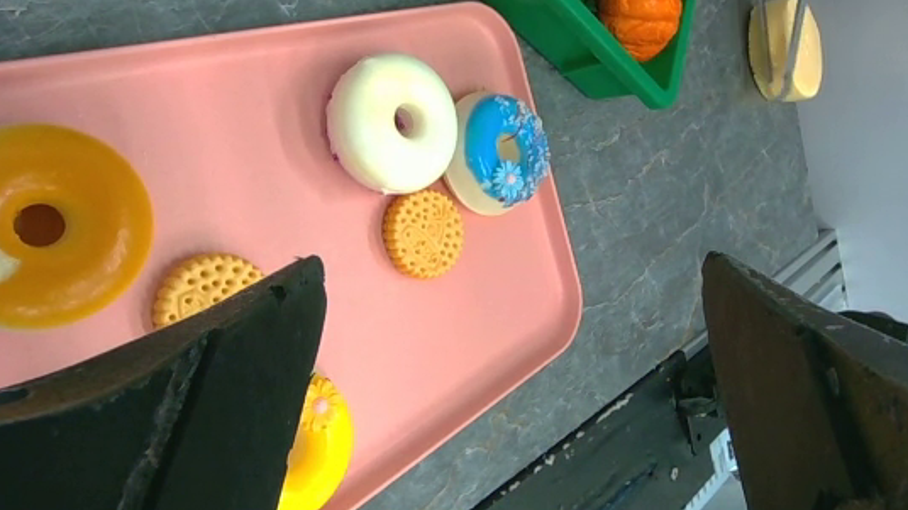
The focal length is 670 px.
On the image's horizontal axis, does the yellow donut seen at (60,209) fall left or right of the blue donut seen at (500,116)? left
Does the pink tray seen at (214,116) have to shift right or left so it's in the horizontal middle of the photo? right
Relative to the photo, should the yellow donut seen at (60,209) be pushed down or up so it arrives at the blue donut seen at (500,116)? up
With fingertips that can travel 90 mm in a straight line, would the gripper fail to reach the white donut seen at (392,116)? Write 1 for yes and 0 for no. 1
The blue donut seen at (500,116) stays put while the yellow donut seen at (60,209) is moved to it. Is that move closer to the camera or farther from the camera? farther
